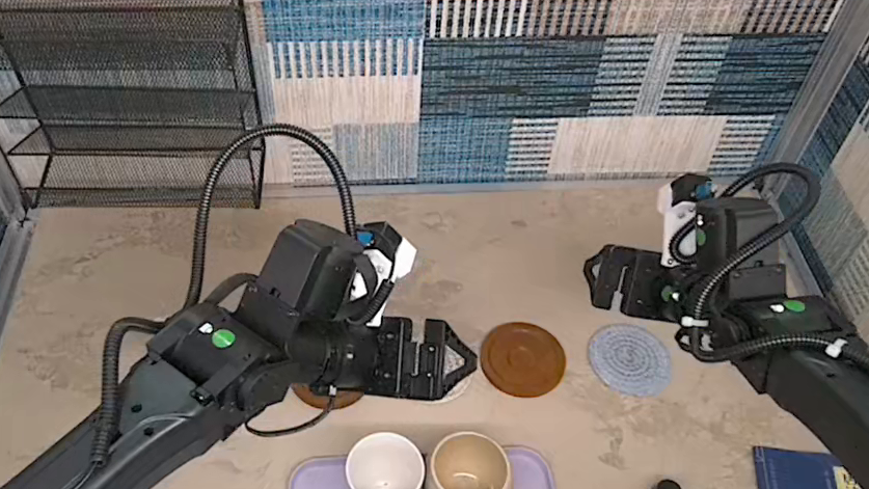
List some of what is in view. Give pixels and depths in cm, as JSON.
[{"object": "blue-grey woven round coaster", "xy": [629, 358], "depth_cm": 102.6}, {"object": "white mug blue handle", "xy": [382, 470], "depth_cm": 88.8}, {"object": "beige ceramic mug", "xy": [468, 481], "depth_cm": 91.4}, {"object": "black wire shelf rack", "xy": [136, 96], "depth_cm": 113.3}]
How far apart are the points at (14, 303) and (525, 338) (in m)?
0.714
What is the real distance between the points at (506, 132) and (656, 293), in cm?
49.0
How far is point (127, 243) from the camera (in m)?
1.174
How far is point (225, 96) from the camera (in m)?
1.133
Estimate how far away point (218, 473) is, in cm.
94.2
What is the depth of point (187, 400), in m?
0.497
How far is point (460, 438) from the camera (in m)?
0.866
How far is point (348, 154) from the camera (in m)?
1.218
